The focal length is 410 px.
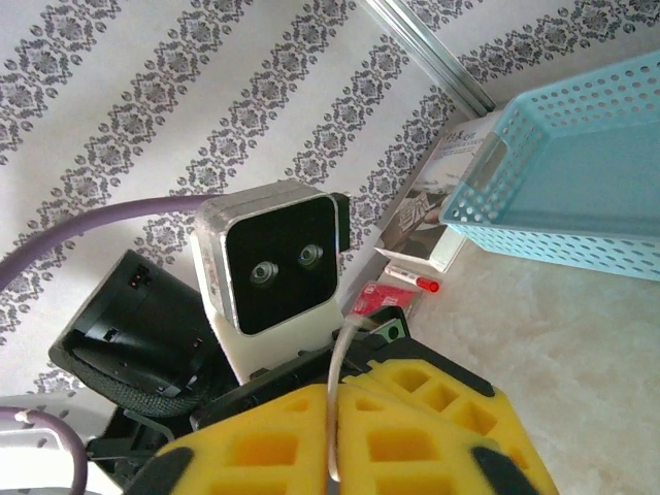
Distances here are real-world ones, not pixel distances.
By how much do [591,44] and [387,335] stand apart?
0.593 m

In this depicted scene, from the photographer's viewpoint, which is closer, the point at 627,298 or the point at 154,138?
the point at 627,298

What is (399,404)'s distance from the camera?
0.079m

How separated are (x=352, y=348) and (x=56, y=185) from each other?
632 millimetres

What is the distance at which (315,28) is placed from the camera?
684 mm

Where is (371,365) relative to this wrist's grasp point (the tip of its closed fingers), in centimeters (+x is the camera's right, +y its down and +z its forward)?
(1.3, 0.2, 4.1)

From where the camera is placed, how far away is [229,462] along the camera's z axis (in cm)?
6.1

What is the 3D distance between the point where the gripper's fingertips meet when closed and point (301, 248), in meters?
0.058

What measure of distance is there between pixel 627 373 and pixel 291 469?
0.369m

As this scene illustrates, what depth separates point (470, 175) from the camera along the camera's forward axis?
1.728 ft

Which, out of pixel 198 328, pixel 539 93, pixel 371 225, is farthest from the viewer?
pixel 371 225

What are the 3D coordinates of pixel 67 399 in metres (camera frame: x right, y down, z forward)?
(-0.179, 0.101, 0.274)

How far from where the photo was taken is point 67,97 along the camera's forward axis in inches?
23.06

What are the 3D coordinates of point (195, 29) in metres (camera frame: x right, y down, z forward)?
(-0.210, -0.346, 0.625)

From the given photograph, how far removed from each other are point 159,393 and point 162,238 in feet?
1.684

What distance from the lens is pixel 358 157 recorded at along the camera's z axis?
2.462 ft

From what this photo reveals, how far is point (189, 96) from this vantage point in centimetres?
63.9

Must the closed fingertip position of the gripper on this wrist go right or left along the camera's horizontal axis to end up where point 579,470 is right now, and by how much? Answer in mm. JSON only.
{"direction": "right", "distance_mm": 194}

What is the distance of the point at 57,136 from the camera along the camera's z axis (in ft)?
1.937

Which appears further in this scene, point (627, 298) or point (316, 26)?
point (316, 26)

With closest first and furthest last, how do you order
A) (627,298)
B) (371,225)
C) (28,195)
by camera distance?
(627,298) < (28,195) < (371,225)

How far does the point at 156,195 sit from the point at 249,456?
0.649 metres

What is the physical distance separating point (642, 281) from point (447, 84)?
0.541 meters

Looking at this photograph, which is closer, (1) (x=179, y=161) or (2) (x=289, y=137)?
(1) (x=179, y=161)

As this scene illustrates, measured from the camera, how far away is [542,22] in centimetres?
56.3

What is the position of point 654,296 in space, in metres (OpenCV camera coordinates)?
(0.276, 0.038, 0.342)

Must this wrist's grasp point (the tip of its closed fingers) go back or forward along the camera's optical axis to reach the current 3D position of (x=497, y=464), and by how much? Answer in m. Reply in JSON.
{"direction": "back", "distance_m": 0.034}
